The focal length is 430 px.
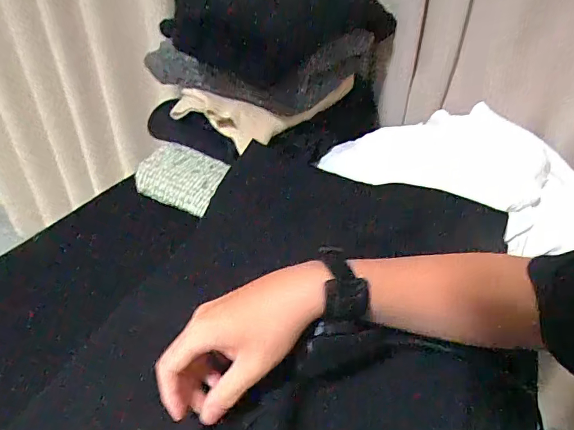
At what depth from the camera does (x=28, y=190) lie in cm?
132.2

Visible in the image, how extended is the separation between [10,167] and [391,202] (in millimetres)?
1183

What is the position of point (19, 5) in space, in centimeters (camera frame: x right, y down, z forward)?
(-53.3, -41.7, 88.7)

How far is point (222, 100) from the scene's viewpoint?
61.1cm

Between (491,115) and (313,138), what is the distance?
0.276 m

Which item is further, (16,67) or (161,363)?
(16,67)

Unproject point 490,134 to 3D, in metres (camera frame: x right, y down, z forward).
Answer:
(0.324, -0.128, 0.692)

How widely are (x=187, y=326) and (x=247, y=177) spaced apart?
0.331 meters

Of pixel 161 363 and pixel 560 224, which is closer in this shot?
pixel 161 363

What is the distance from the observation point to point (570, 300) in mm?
341

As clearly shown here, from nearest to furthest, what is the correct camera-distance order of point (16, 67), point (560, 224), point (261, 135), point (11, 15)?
point (261, 135) → point (560, 224) → point (11, 15) → point (16, 67)

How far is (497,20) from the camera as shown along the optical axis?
67.7 centimetres

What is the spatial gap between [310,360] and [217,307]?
0.090 metres

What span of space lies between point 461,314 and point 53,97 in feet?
3.430

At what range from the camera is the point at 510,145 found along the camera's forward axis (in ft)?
2.294

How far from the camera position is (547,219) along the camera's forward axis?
67.3 cm

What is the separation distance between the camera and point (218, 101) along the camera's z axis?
616 mm

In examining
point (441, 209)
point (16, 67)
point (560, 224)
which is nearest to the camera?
point (441, 209)

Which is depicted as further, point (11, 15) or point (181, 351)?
point (11, 15)

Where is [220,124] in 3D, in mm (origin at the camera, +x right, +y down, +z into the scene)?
(-94, -127, 615)

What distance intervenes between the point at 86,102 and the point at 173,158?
482 millimetres

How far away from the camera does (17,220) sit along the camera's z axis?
1.435 metres

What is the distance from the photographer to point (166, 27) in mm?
613
